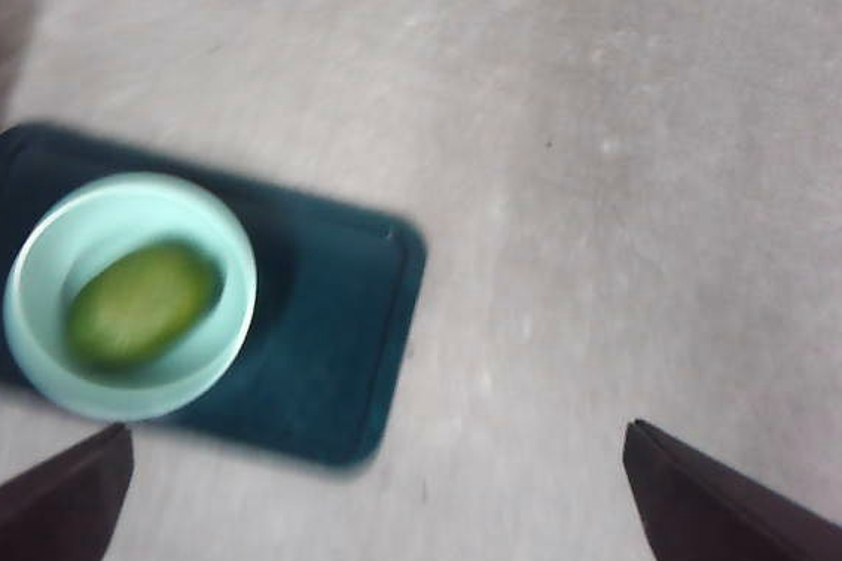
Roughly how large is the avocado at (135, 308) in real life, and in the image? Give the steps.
Real size ≈ 8.2 cm
Edges: (77, 360), (199, 253)
Size in pixels = sqrt((199 - 77)^2 + (360 - 253)^2) = 162 px
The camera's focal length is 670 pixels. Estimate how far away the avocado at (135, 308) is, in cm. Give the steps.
Distance from the camera = focal length * real size / size in pixels = 670 * 8.2 / 162 = 33.9 cm
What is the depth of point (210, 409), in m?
0.39
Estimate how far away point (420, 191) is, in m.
0.44
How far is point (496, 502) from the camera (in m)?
0.40
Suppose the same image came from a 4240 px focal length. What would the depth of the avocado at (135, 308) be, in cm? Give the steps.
Distance from the camera = focal length * real size / size in pixels = 4240 * 8.2 / 162 = 214.6 cm
